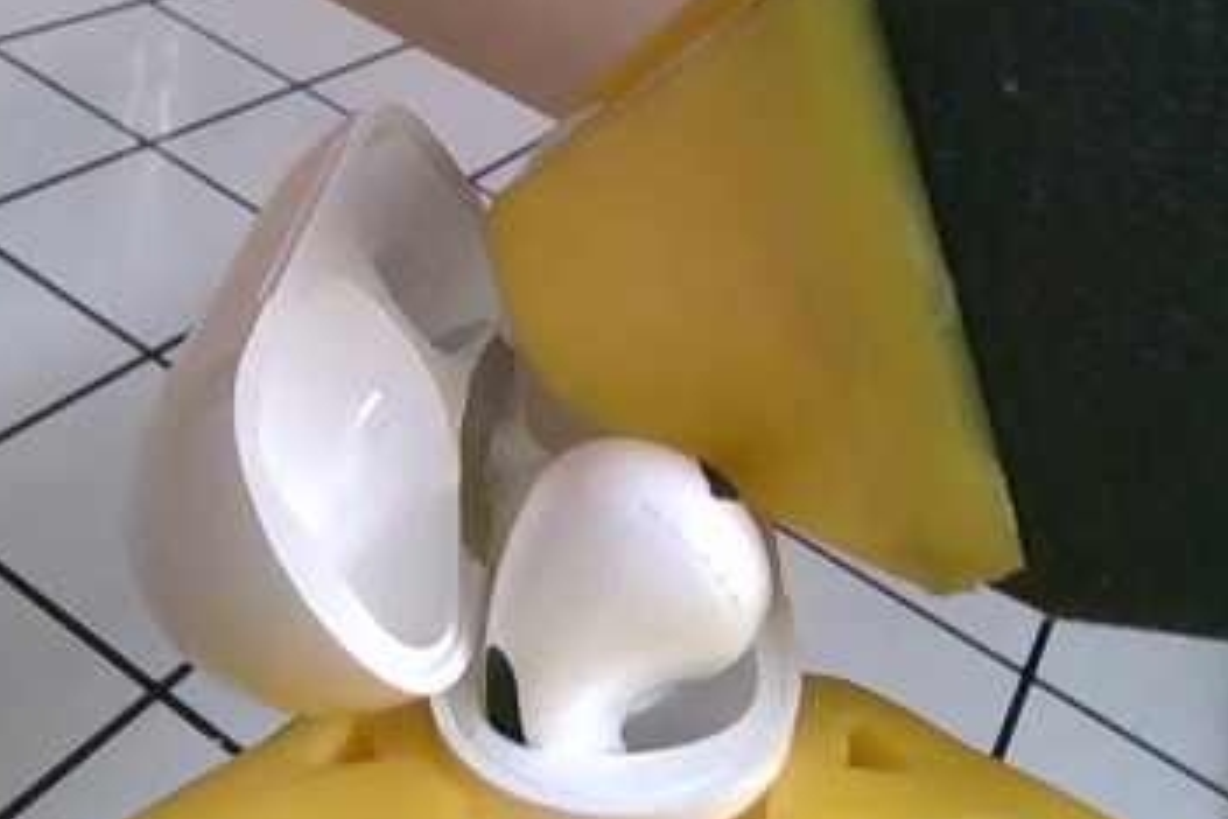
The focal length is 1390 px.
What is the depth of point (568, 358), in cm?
8.9
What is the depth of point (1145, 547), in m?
0.067
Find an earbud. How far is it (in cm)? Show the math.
Pixel: (634, 565)
Endpoints: (600, 749), (660, 447)
Size in the image = √((660 − 600)² + (749 − 447)²) = 308 px
Physical size ≈ 1.7 cm
Depth = focal length × physical size ÷ size in the image = 1390 × 1.7 ÷ 308 = 7.7 cm
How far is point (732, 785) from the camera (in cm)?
7.2
